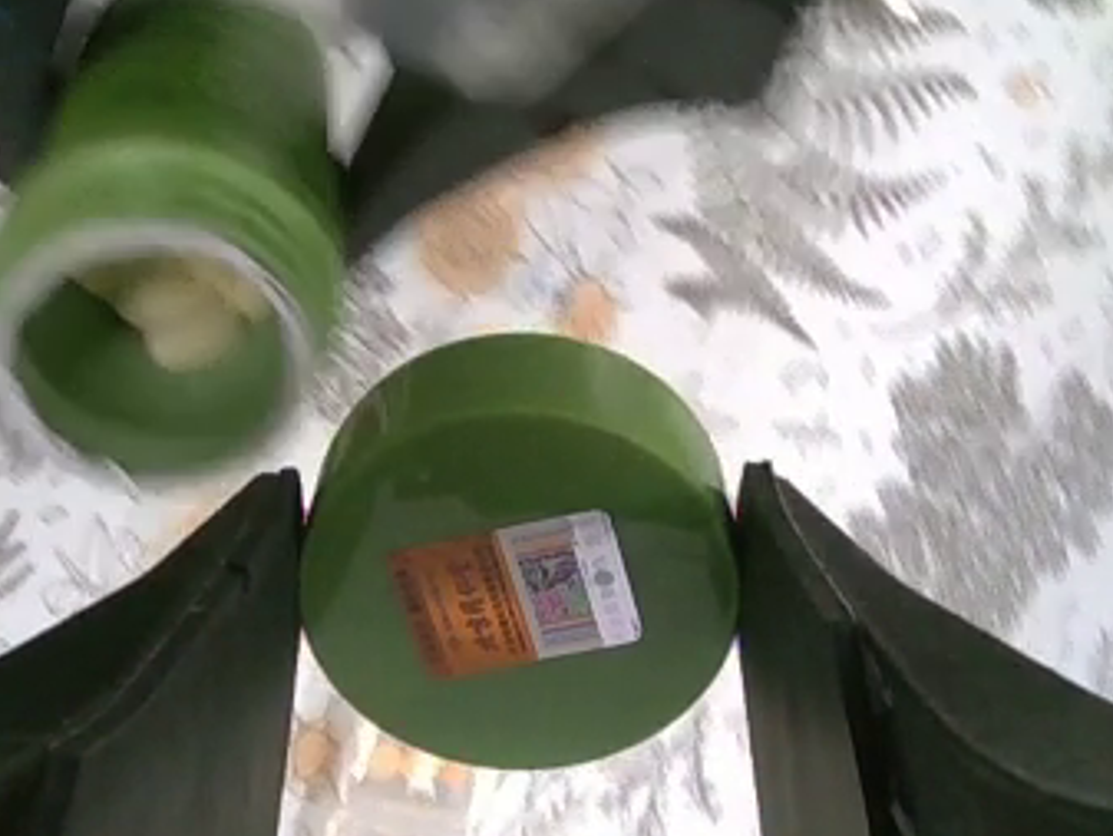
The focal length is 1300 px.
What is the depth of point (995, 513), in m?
0.40
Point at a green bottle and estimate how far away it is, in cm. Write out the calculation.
Position in the image: (166, 256)
Edge pixels: (41, 162), (333, 309)
Apparent size = √((333 - 41)² + (309 - 162)²) = 327 px
Actual size ≈ 4.2 cm
Distance = focal length · actual size / apparent size = 1300 · 4.2 / 327 = 16.7 cm
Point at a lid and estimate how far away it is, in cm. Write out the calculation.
Position in the image: (520, 563)
Edge pixels: (518, 335), (518, 768)
Apparent size = 768 - 335 = 433 px
Actual size ≈ 5.1 cm
Distance = focal length · actual size / apparent size = 1300 · 5.1 / 433 = 15.3 cm
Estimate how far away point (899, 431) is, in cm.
39.2
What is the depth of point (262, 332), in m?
0.17
